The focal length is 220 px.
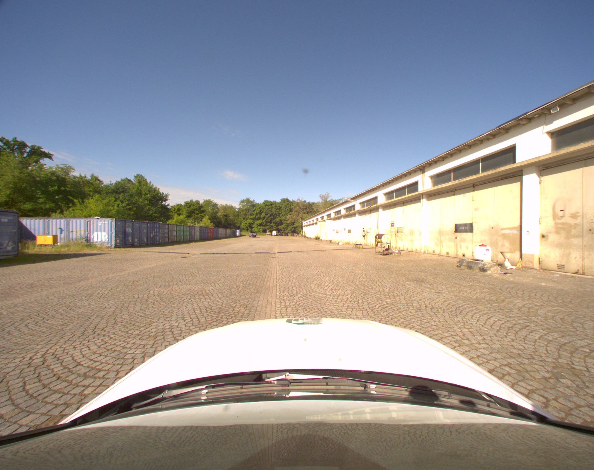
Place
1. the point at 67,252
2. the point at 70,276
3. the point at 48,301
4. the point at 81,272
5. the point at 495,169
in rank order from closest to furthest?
the point at 48,301
the point at 70,276
the point at 81,272
the point at 495,169
the point at 67,252

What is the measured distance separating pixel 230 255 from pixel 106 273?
701cm

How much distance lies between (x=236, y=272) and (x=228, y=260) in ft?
12.9

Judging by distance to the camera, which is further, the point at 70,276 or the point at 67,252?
the point at 67,252

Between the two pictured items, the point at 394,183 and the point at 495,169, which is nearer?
the point at 495,169

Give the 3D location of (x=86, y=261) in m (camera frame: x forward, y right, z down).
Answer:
(11.29, -10.88, 1.42)

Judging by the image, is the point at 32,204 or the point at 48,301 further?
the point at 32,204

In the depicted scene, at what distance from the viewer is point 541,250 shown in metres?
7.96

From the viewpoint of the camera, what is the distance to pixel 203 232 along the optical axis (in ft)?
144

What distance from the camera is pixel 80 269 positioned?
921 centimetres

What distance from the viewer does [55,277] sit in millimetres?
7670

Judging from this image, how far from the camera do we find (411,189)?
52.2ft

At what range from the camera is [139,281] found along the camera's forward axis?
6895 millimetres

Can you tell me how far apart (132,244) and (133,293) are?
20.2 m

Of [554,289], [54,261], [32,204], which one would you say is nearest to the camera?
[554,289]

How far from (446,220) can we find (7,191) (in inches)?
2142

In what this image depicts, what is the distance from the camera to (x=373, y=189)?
20901 mm

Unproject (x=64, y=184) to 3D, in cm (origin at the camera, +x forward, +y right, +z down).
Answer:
(3655, -3898, -796)

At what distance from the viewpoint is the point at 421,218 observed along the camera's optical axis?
14.4 m

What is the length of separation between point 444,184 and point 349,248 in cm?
922

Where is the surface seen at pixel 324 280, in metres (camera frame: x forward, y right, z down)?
(7.07, 0.73, 1.48)

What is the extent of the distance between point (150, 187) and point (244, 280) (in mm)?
65068

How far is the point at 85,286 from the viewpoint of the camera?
6411 mm
